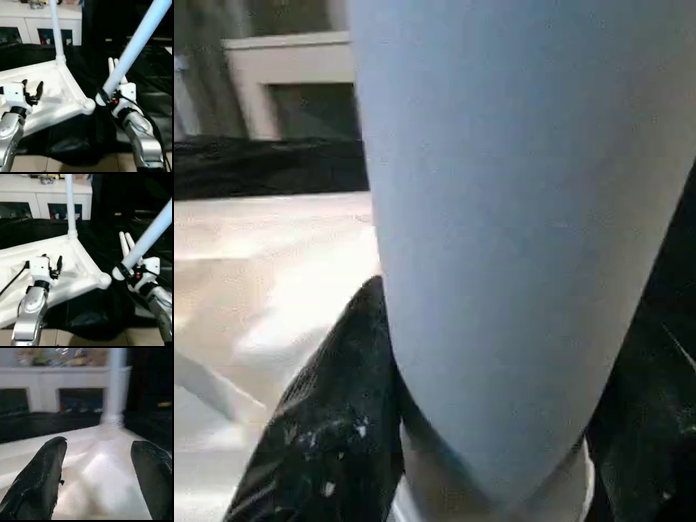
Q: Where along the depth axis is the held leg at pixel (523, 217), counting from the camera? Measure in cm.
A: 4.7 centimeters
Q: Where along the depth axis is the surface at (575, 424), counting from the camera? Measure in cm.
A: 7.1 centimeters
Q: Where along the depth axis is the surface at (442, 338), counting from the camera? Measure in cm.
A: 6.0 centimeters
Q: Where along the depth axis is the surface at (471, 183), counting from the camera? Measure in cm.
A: 4.7 centimeters
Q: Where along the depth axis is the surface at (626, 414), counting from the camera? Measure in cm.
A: 6.9 centimeters
